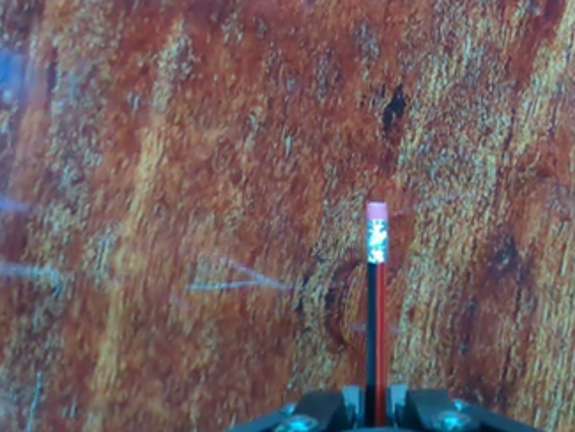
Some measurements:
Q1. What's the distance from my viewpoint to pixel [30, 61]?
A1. about 32.5 cm

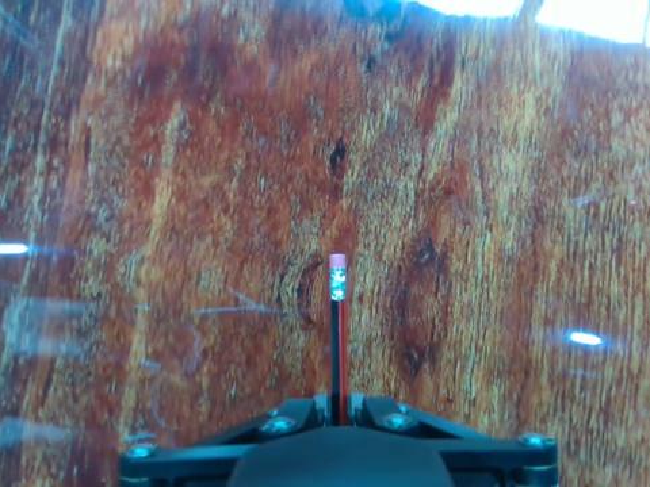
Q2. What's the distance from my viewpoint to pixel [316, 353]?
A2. about 32.1 cm

